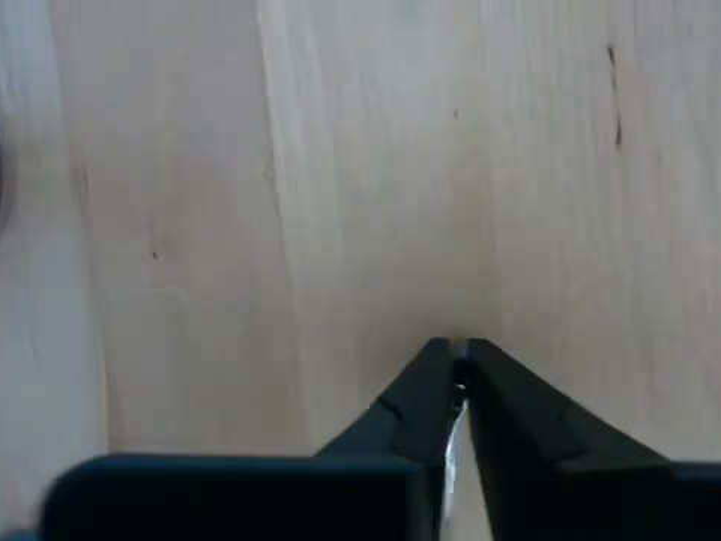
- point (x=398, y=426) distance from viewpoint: 65 millimeters
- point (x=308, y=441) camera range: 103 millimeters
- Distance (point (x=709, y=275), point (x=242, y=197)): 90 millimeters
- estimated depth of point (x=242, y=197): 97 millimeters
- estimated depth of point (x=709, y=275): 84 millimeters
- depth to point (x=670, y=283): 85 millimeters
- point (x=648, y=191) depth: 83 millimeters
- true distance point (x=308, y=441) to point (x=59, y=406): 56 millimeters
